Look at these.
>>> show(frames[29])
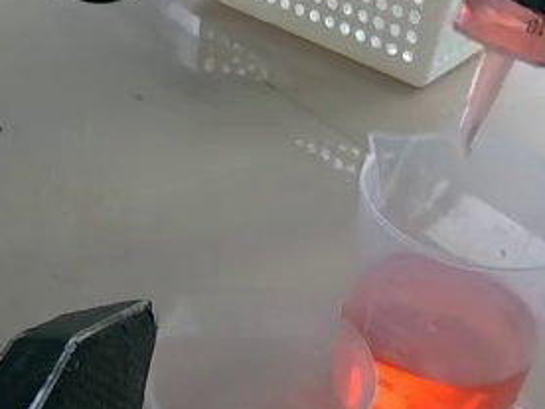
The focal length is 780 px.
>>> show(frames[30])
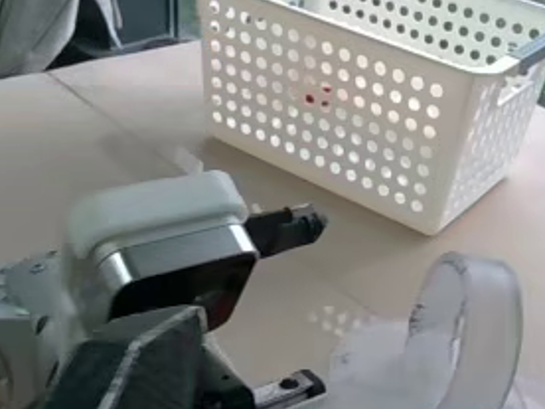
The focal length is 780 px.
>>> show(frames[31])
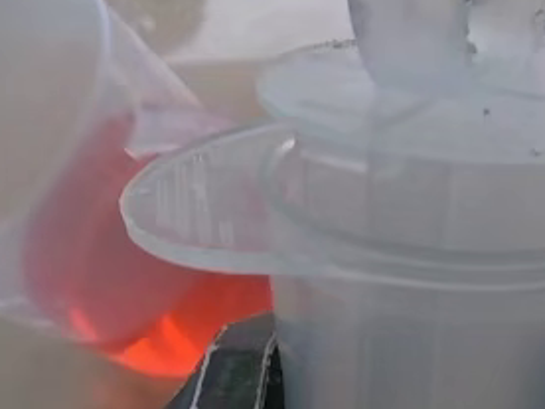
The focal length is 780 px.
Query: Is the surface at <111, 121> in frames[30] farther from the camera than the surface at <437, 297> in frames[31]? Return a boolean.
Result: True
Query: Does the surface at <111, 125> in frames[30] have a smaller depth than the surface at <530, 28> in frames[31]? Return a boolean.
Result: False
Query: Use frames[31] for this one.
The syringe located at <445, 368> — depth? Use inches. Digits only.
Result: 2.5
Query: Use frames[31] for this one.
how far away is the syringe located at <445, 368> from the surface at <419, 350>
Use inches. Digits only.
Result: 0.1
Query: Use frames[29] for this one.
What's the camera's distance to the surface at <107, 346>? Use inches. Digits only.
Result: 3.4
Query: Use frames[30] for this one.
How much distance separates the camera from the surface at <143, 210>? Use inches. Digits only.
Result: 7.9
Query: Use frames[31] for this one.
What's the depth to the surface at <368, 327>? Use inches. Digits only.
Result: 2.6
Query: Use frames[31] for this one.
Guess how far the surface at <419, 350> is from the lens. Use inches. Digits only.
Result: 2.5
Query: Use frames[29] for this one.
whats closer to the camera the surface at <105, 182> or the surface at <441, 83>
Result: surface at <105, 182>
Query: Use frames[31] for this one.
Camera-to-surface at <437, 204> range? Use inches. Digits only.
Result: 2.4
